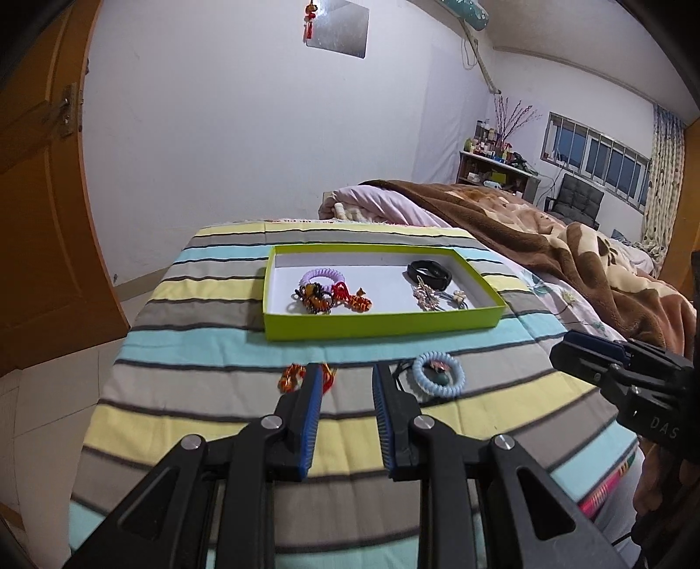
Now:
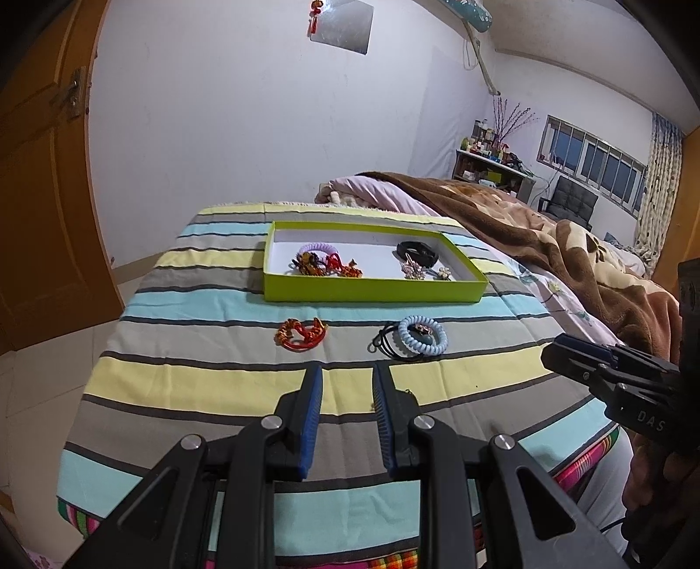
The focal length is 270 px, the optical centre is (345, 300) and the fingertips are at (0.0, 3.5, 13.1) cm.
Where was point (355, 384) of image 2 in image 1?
[366, 434]
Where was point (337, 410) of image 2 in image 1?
[348, 467]
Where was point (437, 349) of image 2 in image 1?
[454, 390]
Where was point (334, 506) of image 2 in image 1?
[346, 566]
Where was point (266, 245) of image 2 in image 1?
[266, 275]
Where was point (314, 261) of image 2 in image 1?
[318, 293]
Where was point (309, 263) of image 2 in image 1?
[313, 295]
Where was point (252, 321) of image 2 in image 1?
[253, 366]
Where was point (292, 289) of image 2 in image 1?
[295, 328]
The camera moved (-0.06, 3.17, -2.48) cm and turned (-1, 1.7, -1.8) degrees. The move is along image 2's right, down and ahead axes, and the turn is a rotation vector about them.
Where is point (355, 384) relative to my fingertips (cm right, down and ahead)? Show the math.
In image 1: (366, 434)
Lens distortion: too large to triangulate
Estimated depth ≈ 21.2 cm
Right of the camera ≈ 0.9 cm
Down from the camera ≈ 6.8 cm
From the fingertips = (right, down, depth) − fingertips = (0.9, 6.8, 21.2) − (0.0, 3.5, 13.1) = (0.9, 3.3, 8.1) cm
Between the fingers? no
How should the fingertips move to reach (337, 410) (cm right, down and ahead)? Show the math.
In image 1: (348, 467)
Lens distortion: too large to triangulate
Estimated depth ≈ 19.0 cm
Right of the camera ≈ -0.6 cm
Down from the camera ≈ 8.2 cm
From the fingertips = (right, down, depth) − fingertips = (-0.6, 8.2, 19.0) − (0.0, 3.5, 13.1) = (-0.6, 4.7, 5.9) cm
Between the fingers? no
